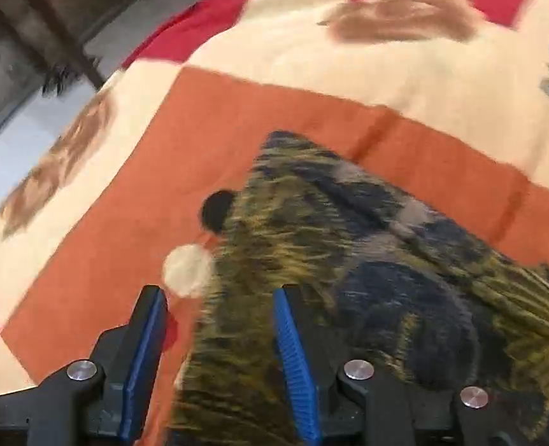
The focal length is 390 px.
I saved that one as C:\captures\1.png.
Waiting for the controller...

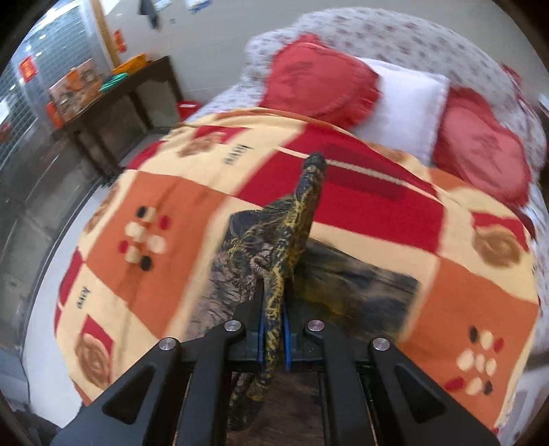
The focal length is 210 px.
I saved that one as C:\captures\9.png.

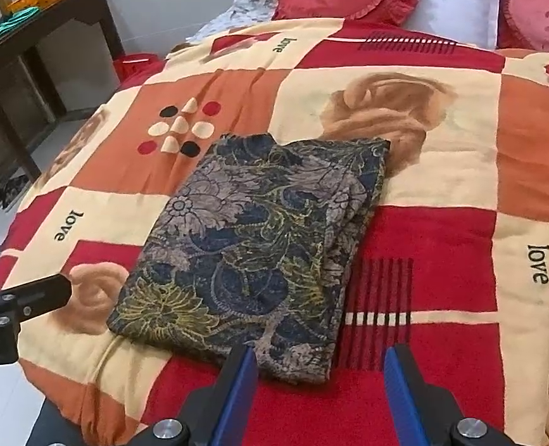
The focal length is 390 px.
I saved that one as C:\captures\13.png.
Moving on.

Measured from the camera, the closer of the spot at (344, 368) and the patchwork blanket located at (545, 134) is the spot at (344, 368).
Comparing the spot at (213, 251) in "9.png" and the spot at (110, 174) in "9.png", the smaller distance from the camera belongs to the spot at (213, 251) in "9.png".
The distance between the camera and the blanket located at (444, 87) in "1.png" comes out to 194 millimeters.
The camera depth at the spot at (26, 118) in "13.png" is 2285 millimeters.
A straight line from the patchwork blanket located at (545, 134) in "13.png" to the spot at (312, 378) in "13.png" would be 402 millimeters long.
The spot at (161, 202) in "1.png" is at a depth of 247 millimeters.
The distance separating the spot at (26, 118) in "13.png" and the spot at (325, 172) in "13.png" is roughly 2704 millimeters.
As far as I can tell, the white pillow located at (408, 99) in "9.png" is 423 millimeters from the camera.
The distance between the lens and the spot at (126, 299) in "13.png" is 365 millimeters.
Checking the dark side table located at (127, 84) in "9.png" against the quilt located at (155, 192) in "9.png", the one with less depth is the quilt.
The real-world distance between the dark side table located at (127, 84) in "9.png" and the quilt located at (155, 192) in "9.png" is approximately 1397 millimeters.
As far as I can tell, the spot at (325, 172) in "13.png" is 423 millimeters from the camera.
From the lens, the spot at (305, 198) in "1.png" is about 192 millimeters away.
